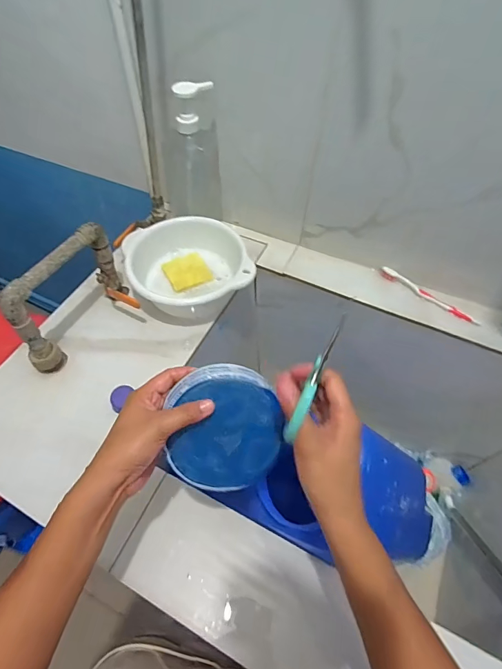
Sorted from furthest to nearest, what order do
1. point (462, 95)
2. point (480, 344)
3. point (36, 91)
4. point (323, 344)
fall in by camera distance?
point (36, 91), point (323, 344), point (480, 344), point (462, 95)

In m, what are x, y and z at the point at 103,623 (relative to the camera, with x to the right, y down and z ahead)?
(-0.478, 0.922, 1.222)

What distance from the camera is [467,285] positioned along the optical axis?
653 millimetres

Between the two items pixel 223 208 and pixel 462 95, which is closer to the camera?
pixel 462 95

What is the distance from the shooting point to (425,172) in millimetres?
572

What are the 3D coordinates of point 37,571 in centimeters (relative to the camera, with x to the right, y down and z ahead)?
(-16.9, 18.6, 29.6)

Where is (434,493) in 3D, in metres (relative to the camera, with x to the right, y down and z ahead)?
(0.407, 0.357, 0.919)

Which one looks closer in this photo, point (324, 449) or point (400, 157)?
point (324, 449)

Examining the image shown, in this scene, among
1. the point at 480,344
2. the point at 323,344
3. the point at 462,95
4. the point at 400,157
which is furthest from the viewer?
the point at 323,344

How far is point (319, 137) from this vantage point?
603 millimetres

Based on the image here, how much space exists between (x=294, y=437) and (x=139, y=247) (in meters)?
0.49

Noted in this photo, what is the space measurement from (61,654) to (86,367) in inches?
43.11

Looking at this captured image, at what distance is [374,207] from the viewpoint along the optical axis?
653mm

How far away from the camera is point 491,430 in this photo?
0.87 meters

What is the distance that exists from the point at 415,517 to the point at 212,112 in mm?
726

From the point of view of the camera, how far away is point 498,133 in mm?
494

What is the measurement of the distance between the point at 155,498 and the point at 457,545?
0.69m

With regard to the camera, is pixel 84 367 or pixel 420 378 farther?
pixel 420 378

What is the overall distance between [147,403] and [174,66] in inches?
22.23

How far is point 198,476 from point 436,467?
0.74m

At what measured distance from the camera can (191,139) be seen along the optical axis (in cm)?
62.3

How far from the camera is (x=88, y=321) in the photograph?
667 millimetres

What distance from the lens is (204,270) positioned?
0.70 meters
